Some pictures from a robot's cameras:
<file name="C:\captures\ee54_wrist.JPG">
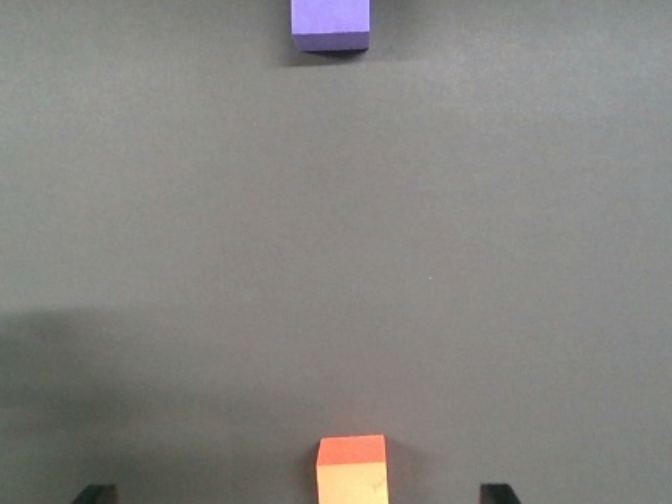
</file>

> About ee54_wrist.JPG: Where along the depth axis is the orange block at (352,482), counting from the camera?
The orange block at (352,482) sits about 51.9 centimeters away.
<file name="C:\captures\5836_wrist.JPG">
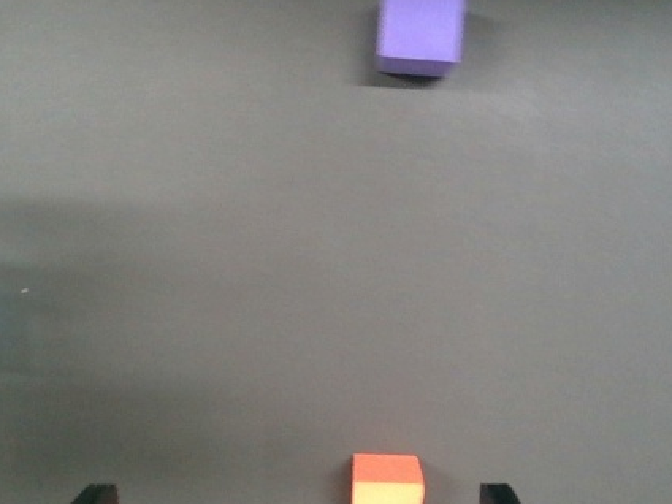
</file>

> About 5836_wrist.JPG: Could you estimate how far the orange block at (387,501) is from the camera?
52.2 centimeters or so.
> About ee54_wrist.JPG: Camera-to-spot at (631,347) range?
Looks like 55.8 centimeters.
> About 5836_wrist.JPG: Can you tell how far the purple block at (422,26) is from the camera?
49.9 centimeters.
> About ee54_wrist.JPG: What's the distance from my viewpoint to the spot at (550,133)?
Estimated at 54.5 centimeters.
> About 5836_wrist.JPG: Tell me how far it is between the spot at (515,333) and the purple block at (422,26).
I'd say 28.3 centimeters.
